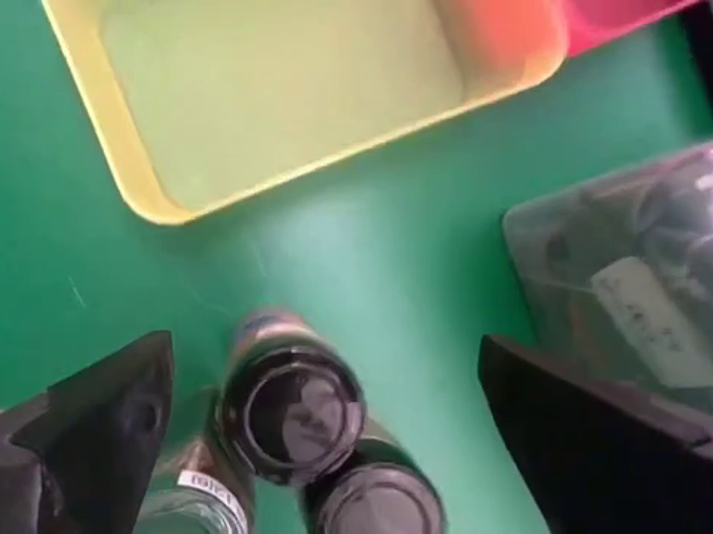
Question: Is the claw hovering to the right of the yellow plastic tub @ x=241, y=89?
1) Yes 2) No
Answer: 1) Yes

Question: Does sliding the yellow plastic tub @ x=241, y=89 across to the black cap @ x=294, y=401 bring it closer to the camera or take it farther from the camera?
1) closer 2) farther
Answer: 1) closer

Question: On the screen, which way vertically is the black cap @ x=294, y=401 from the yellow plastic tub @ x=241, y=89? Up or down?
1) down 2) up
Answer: 1) down

